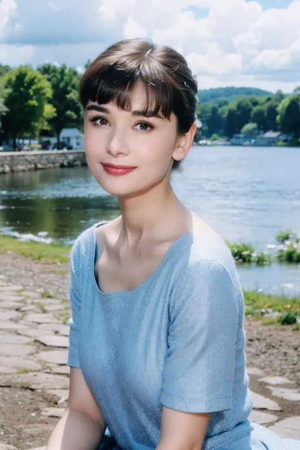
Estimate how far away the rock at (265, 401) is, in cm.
402.3
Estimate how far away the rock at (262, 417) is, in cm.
381.8
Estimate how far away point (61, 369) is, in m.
4.594
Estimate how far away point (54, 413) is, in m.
3.862
